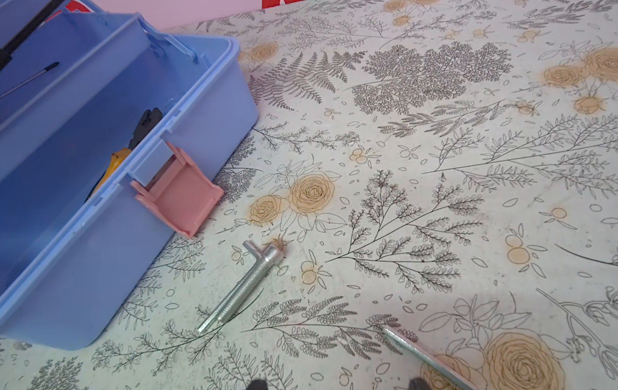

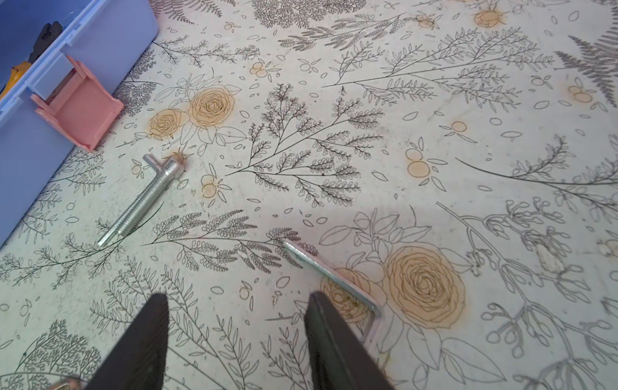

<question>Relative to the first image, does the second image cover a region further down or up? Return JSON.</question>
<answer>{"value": "down"}</answer>
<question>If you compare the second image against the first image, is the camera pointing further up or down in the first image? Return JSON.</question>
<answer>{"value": "up"}</answer>
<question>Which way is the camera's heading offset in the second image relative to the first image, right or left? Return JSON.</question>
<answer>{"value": "right"}</answer>
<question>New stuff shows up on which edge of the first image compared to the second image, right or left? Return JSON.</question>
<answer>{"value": "left"}</answer>
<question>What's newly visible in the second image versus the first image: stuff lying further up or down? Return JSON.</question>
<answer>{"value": "down"}</answer>
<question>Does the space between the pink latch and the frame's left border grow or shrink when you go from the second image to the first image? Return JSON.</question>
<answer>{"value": "grow"}</answer>
